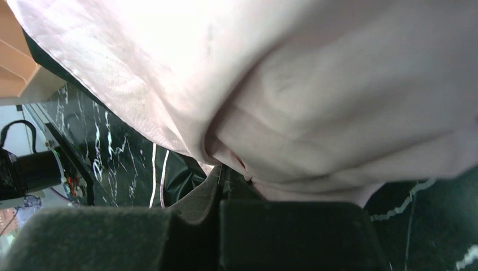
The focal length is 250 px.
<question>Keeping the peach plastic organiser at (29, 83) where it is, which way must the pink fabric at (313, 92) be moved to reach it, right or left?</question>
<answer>left</answer>
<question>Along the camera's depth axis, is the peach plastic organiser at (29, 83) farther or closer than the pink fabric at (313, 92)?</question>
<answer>farther</answer>
